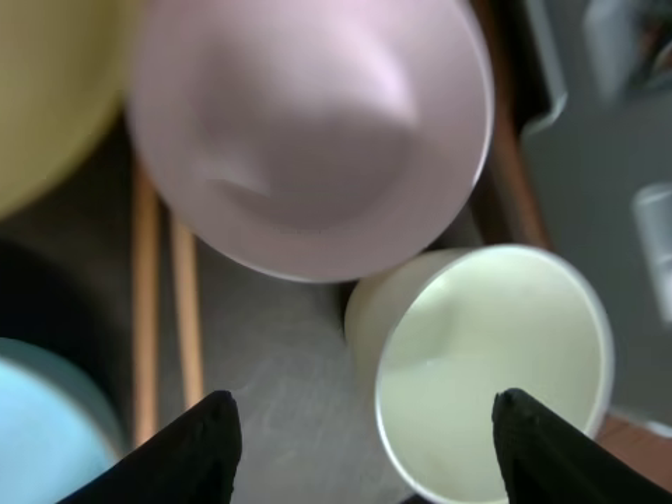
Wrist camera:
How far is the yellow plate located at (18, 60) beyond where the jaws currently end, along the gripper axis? 11.5 cm
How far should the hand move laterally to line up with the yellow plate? left by 13.1 cm
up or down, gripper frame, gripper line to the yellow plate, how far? up by 6.3 cm
